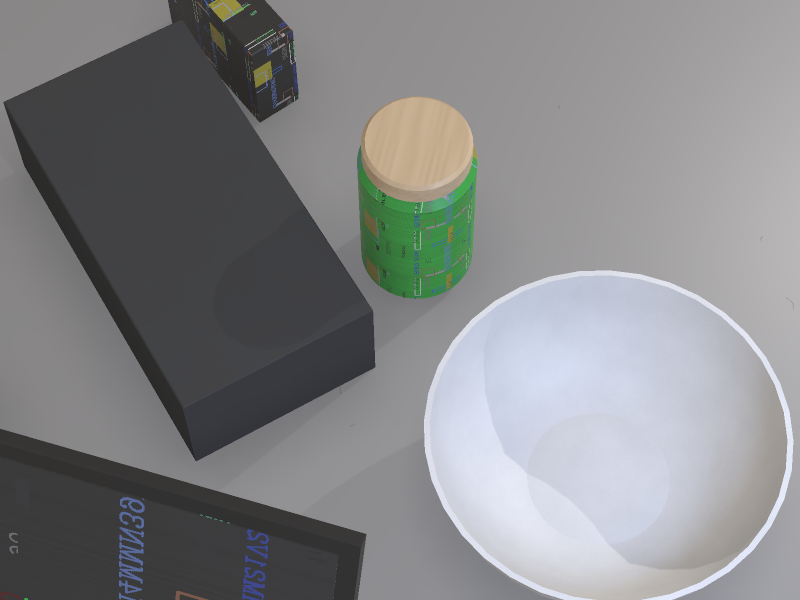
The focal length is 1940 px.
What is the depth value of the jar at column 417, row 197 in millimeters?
997 millimetres.
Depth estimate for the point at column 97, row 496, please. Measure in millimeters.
826 millimetres.
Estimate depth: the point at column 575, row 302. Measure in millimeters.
1041 millimetres.
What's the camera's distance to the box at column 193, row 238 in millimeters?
1035 millimetres.
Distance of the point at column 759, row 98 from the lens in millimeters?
1157 millimetres.
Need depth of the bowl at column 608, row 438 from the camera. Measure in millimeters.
1048 millimetres.
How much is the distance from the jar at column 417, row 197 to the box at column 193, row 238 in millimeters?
127 millimetres.
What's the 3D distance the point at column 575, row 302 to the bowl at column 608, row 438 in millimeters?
76 millimetres.
